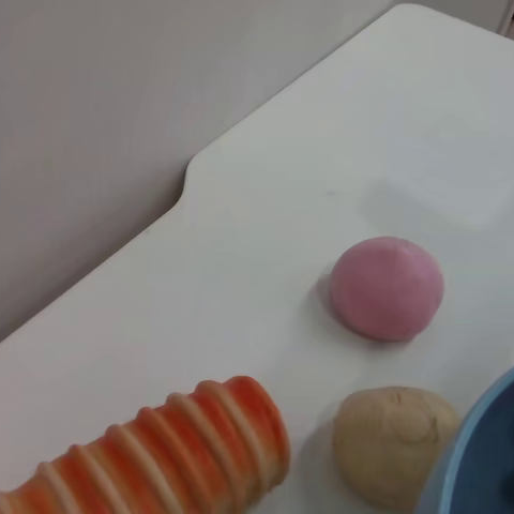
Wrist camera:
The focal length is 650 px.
I'd like to know the width of the pink ball at (386, 281).
2.4 in
distance the pink ball at (386, 281) and the striped orange-and-white loaf at (205, 452)
5.6 in
